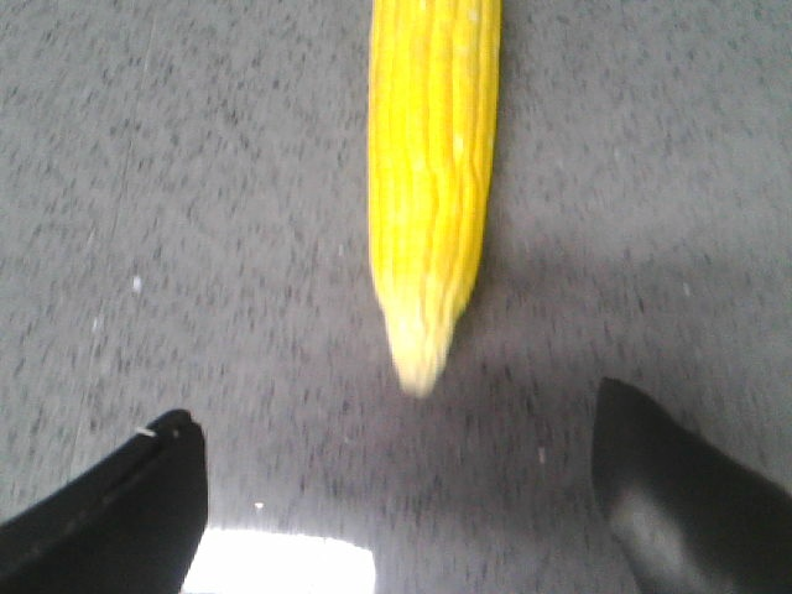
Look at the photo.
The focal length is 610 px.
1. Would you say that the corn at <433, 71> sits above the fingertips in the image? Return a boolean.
true
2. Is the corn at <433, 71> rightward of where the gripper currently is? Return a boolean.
true
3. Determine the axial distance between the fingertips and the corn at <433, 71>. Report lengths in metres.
0.13
